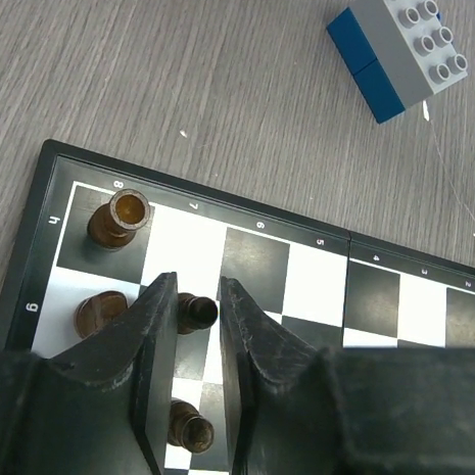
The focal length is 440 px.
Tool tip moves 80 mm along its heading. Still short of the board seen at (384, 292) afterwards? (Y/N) N
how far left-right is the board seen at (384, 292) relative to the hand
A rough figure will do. Right 9 cm
